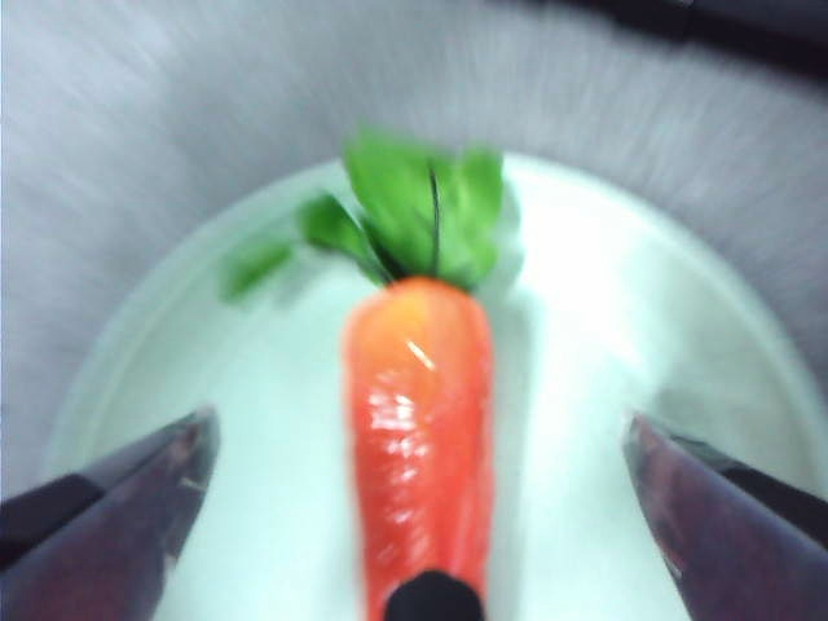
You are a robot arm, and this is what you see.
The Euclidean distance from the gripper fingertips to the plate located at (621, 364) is 68 mm.
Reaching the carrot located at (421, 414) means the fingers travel 1 mm left, 1 mm up and 2 mm forward.
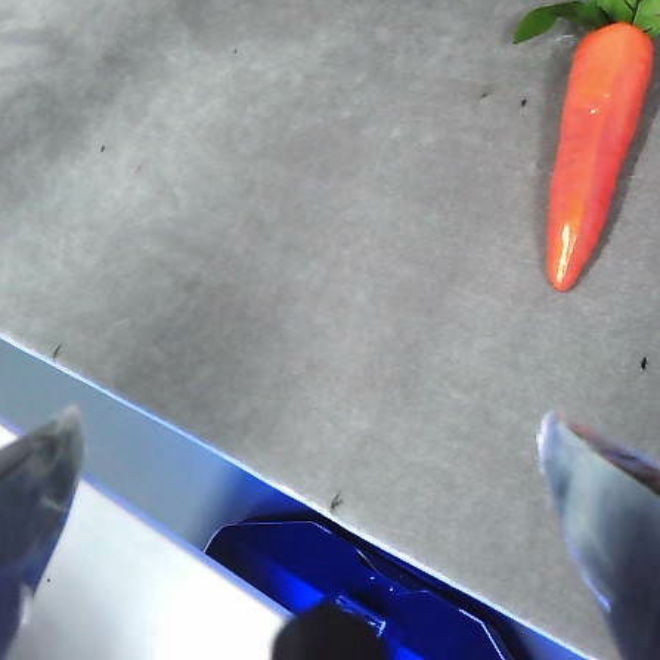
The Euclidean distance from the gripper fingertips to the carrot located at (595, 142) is 263 mm.
